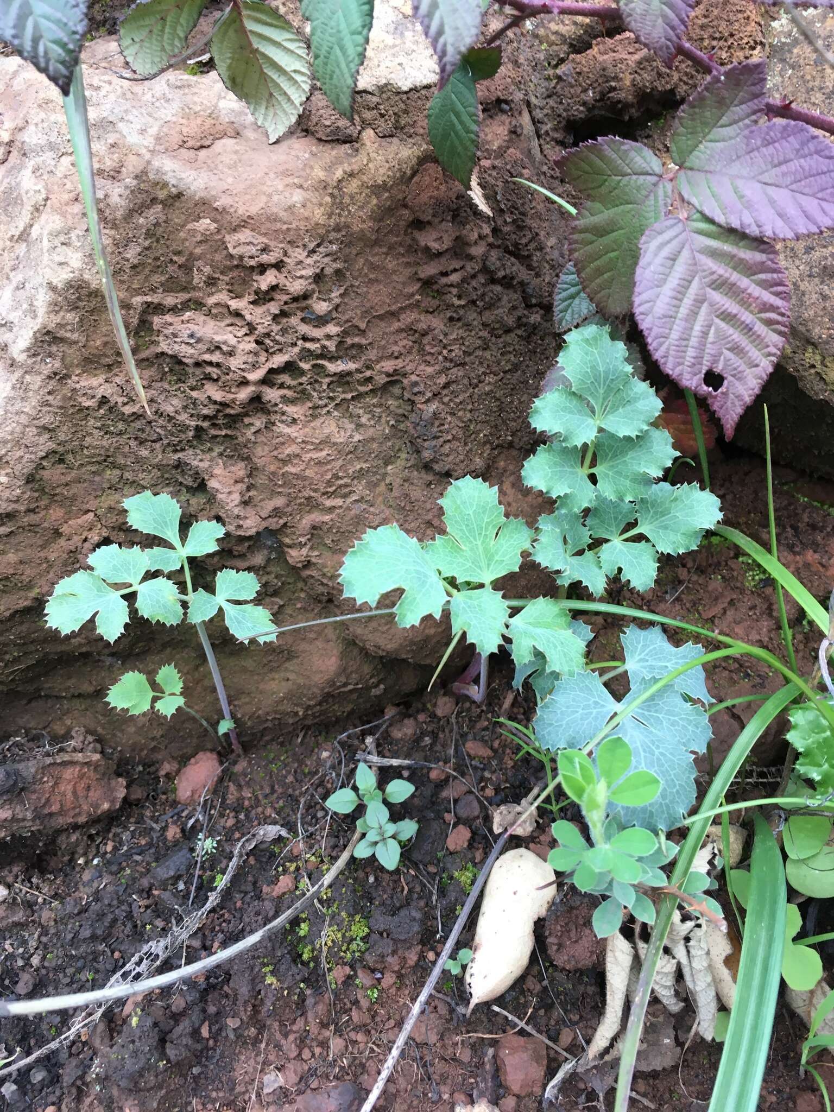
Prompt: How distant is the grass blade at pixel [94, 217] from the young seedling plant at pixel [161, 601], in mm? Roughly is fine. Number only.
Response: 136

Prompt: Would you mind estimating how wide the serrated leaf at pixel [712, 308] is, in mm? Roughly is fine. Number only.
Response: 49

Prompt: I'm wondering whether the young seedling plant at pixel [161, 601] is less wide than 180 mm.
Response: Yep

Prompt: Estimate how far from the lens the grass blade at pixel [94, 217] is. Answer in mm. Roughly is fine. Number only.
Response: 267

